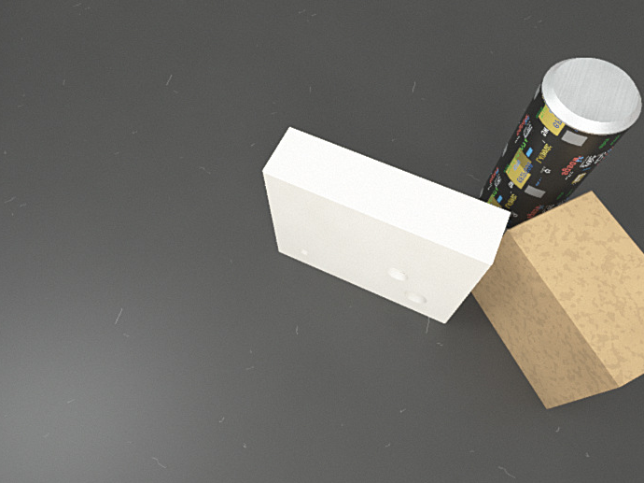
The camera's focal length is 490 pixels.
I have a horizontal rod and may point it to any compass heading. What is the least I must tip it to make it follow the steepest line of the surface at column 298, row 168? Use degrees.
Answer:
around 0°
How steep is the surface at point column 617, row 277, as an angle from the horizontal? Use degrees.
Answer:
around 0°
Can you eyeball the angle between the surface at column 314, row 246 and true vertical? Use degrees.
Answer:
around 0°
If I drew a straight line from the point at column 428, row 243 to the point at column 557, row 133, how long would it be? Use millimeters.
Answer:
around 94 millimeters
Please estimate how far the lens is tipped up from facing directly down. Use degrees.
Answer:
around 26°
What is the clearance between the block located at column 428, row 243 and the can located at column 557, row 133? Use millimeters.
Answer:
around 49 millimeters
